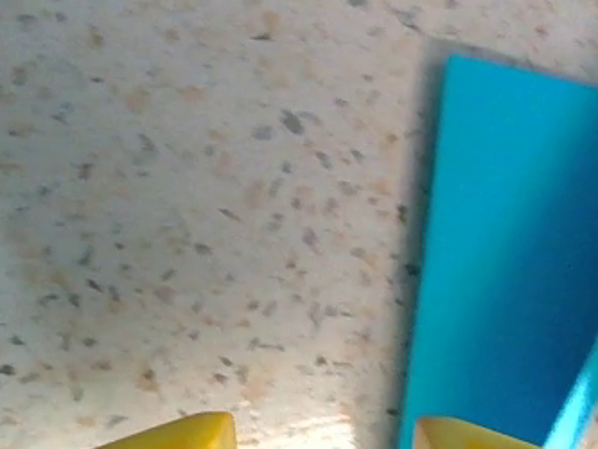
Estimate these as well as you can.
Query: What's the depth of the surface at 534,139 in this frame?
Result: 148 millimetres from the camera.
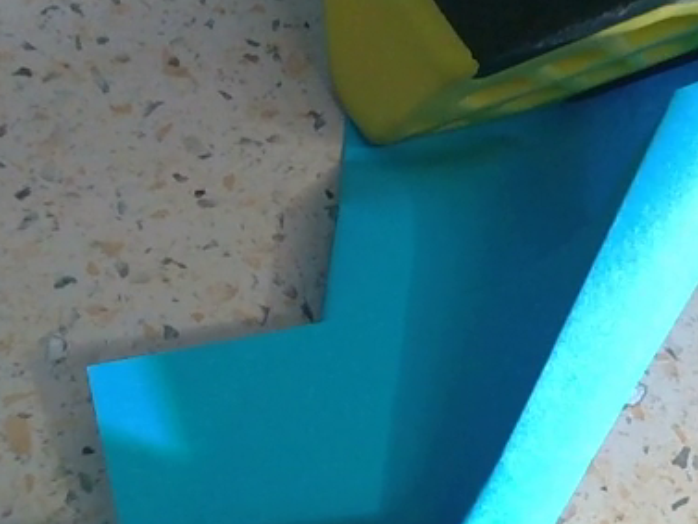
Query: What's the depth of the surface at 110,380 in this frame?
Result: 104 millimetres from the camera.
